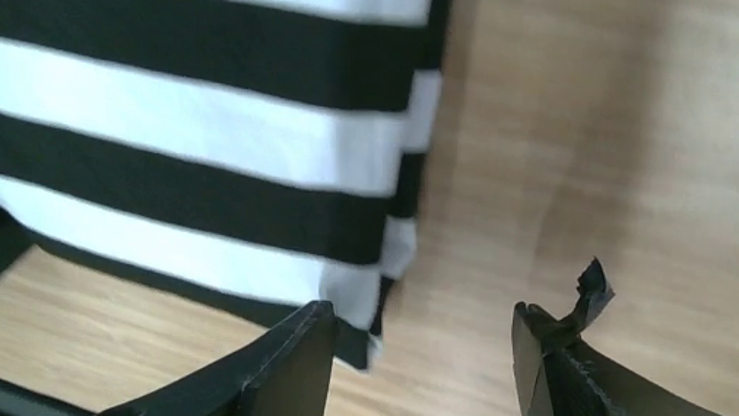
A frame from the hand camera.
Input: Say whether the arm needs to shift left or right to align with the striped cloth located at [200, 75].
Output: left
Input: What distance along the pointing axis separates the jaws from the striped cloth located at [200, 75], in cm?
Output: 3.6 cm
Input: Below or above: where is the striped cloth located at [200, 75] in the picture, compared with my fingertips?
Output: above
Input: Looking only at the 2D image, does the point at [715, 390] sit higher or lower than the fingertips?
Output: lower
